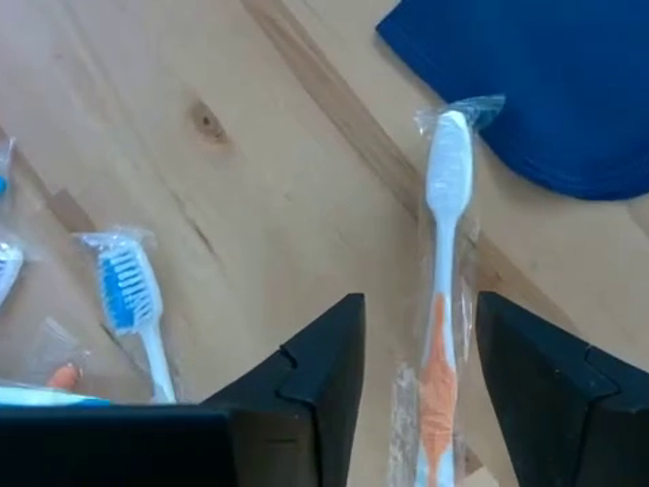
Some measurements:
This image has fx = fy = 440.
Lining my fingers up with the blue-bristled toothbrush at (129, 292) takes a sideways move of 0.099 m left.
